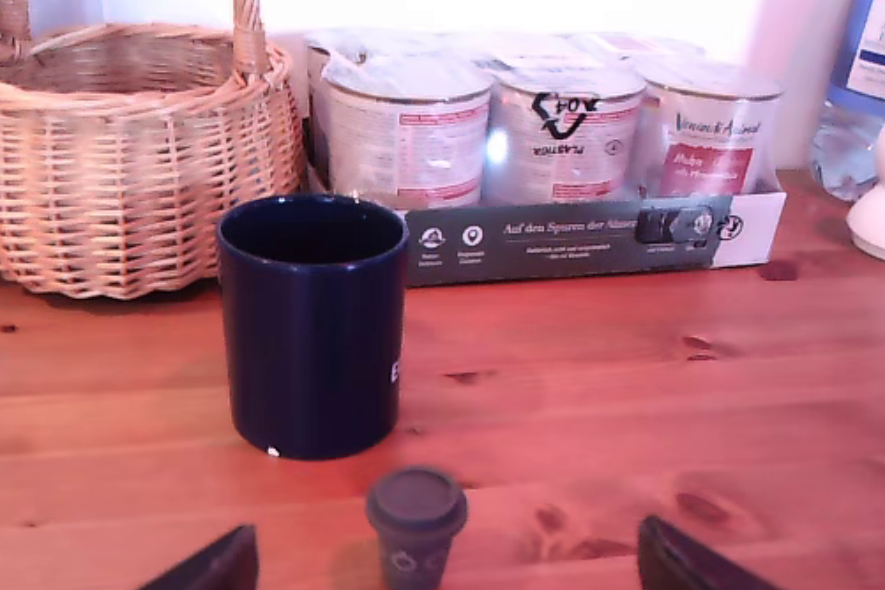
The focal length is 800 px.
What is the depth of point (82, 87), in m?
0.55
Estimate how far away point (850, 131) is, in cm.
66.9
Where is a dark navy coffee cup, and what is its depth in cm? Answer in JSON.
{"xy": [318, 283], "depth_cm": 31.4}
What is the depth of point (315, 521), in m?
0.33
